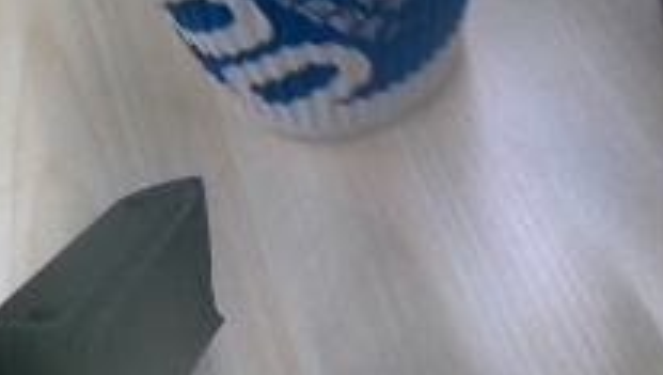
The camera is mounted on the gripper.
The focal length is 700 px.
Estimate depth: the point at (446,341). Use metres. 0.126 metres
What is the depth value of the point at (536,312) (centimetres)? 12.5 centimetres
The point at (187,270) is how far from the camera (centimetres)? 8.9 centimetres
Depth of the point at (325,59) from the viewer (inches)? 4.7 inches
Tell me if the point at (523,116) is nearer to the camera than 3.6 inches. no
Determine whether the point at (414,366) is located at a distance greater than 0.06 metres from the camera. yes
